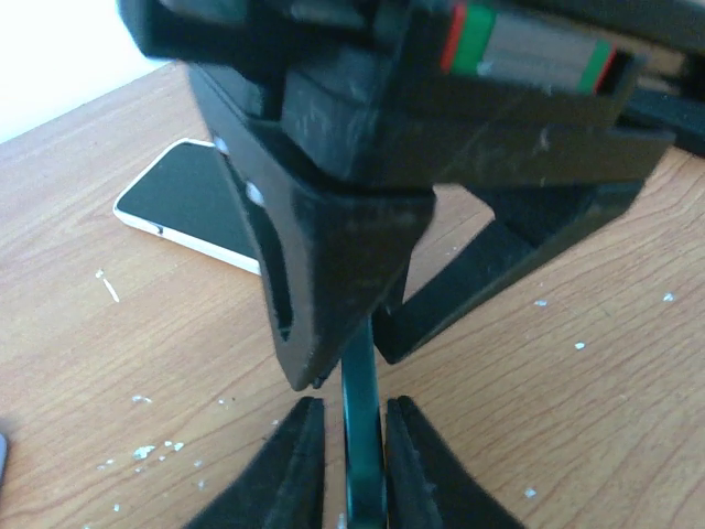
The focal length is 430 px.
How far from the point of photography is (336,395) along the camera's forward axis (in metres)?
0.179

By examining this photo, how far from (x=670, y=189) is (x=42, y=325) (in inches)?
13.34

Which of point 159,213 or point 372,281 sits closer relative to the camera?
point 372,281

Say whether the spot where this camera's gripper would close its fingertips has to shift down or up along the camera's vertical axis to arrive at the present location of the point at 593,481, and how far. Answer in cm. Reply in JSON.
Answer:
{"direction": "down", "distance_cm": 3.6}

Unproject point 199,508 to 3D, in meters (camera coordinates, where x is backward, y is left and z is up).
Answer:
(-0.163, 0.057, -0.093)

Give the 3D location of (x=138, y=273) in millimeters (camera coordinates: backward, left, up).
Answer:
(-252, 124, -5)

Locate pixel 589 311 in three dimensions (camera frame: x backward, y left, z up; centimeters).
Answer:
(-17.6, -9.9, -1.9)

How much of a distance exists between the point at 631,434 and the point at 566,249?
9.8 centimetres

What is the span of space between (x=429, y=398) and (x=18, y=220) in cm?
32.7

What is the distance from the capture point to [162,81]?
0.412 meters

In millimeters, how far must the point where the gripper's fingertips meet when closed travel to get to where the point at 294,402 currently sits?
92

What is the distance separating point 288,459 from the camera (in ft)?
0.221

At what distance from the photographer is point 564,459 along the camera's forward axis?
0.146 meters

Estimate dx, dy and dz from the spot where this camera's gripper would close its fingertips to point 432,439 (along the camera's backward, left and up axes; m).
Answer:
(0.023, -0.013, 0.006)

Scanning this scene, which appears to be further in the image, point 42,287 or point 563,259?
point 42,287

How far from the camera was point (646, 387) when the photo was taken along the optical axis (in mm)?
154

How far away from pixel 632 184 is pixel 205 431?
0.576ft

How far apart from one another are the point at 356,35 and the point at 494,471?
150mm

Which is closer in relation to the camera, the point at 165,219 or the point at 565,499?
the point at 565,499

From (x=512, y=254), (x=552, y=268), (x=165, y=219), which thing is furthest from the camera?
(x=165, y=219)

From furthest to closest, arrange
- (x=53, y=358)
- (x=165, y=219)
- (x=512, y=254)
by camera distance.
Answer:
(x=165, y=219) → (x=53, y=358) → (x=512, y=254)

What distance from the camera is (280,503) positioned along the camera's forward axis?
0.199 feet

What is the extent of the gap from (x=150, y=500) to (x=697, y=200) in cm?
27.1

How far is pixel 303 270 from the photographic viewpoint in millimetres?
65

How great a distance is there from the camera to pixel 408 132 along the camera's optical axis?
1.83 inches

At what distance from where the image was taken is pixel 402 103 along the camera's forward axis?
44 millimetres

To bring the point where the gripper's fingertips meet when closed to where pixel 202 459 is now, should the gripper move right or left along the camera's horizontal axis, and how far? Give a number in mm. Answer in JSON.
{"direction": "left", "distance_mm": 61}
